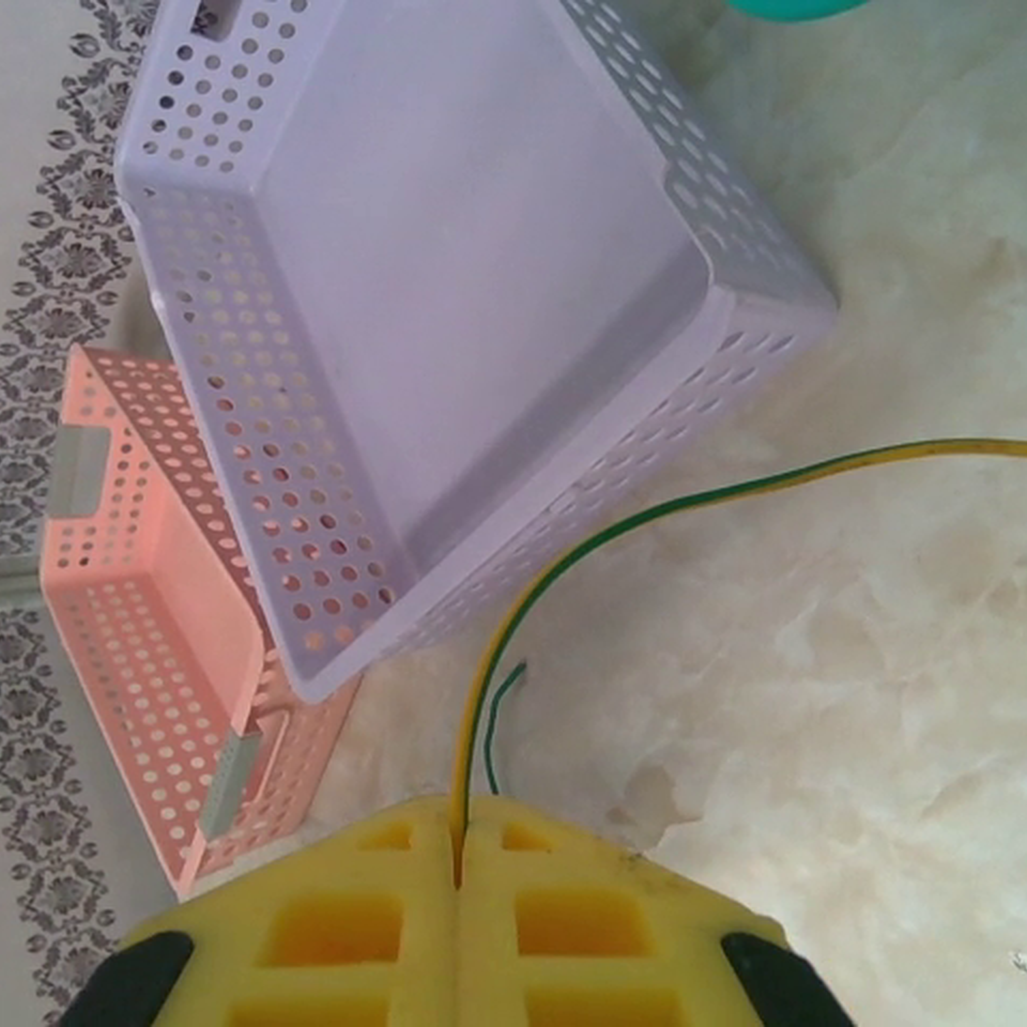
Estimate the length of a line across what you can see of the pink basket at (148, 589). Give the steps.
True span: about 33.3 cm
Opposite edges: (71, 354), (285, 832)
Span in pixels = sqrt((285 - 71)^2 + (832 - 354)^2) = 524 px
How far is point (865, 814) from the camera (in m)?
0.263
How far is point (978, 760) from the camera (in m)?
0.238
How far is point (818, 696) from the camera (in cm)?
27.2
